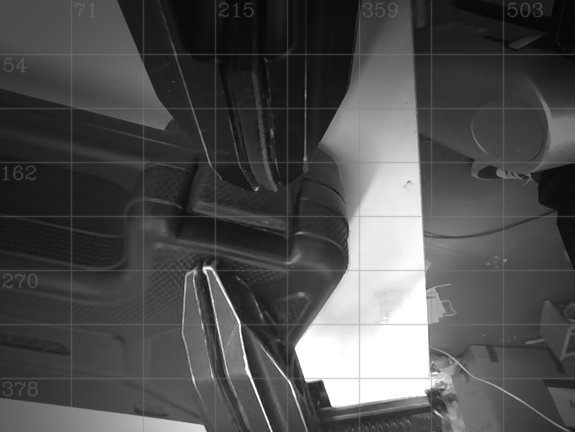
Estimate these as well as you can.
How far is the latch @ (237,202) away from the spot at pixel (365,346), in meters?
0.214 meters
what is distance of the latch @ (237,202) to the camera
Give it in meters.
0.106 meters
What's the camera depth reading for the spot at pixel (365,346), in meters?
0.276 meters
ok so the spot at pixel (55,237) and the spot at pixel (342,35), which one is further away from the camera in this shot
The spot at pixel (55,237)
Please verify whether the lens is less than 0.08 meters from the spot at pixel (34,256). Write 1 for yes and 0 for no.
0
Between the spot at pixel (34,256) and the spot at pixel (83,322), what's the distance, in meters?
0.031 meters
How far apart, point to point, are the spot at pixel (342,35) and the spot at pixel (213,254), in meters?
0.069 meters
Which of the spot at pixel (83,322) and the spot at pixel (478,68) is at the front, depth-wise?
The spot at pixel (83,322)
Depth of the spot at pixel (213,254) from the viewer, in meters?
0.103 meters
